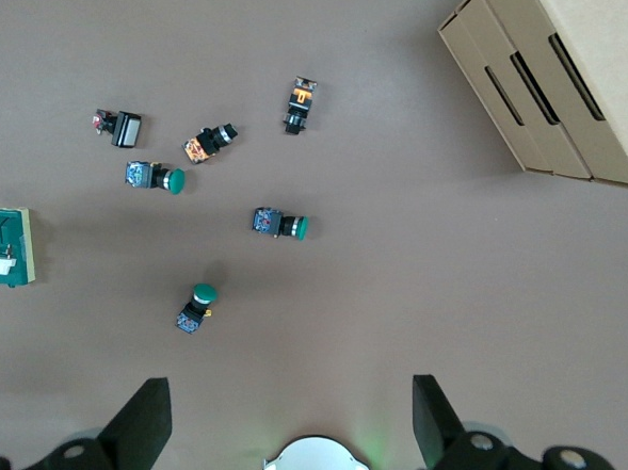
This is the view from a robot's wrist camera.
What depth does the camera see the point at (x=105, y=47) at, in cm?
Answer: approximately 59.4 cm
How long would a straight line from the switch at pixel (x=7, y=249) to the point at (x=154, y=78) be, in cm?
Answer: approximately 34.3 cm
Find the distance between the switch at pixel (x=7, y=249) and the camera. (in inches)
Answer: approximately 24.7 in
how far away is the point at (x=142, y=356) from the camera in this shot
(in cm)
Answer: approximately 70.7 cm
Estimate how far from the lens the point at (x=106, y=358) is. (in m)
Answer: approximately 0.711 m
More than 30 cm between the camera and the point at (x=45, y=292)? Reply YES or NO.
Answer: YES
